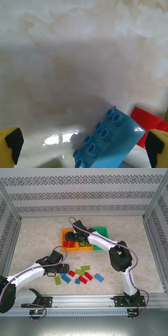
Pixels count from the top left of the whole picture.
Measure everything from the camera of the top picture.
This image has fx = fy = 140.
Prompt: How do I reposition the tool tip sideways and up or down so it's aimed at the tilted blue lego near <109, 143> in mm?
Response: 21 mm to the right / 18 mm down

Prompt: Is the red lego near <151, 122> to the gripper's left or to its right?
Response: right

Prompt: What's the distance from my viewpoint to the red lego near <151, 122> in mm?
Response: 127 mm

